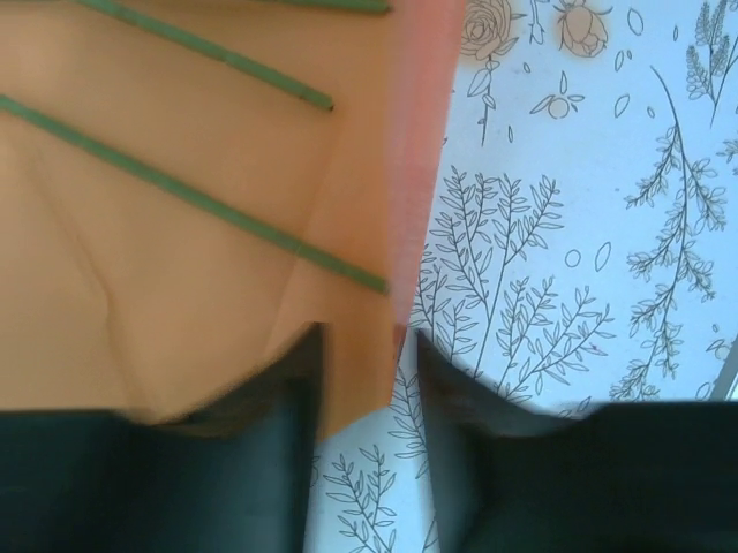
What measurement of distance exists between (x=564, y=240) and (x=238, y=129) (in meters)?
0.13

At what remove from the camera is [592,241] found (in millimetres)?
166

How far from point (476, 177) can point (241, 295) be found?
96 millimetres

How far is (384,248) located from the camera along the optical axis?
164 mm

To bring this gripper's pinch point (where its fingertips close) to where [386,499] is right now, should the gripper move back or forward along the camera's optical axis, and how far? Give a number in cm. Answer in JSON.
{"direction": "forward", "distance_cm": 1.9}

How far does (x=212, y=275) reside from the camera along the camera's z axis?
16.5cm

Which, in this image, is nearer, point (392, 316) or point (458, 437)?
point (458, 437)

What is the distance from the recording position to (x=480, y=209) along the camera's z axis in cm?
16.6

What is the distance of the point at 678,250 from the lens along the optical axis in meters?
0.17

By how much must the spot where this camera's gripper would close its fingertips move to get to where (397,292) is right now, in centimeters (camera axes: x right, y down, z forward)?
(1.1, -1.3, 1.6)

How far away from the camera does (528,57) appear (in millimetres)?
165

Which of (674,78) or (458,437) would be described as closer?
(458,437)

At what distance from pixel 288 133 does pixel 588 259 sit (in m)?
0.12

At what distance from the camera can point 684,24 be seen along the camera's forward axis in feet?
0.54

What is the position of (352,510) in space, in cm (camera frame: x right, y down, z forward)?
(-0.5, 8.7, 16.8)

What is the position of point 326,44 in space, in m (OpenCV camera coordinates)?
(-0.014, -0.085, 0.164)

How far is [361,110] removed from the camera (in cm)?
16.5

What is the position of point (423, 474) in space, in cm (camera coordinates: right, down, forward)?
(2.2, 7.3, 16.7)

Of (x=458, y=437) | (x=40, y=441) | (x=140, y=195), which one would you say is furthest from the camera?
(x=140, y=195)

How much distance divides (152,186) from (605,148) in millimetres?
167

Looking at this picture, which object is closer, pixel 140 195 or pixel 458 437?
pixel 458 437

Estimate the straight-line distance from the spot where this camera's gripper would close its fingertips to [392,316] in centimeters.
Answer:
1.9

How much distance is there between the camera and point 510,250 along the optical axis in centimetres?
16.6

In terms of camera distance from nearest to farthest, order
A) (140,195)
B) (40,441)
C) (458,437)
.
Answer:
(40,441) < (458,437) < (140,195)

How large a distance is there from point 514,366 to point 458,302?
3.2 cm

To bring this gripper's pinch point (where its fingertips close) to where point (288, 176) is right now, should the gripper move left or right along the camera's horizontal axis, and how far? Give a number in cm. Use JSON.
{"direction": "left", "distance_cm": 2.9}

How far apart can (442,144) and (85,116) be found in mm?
131
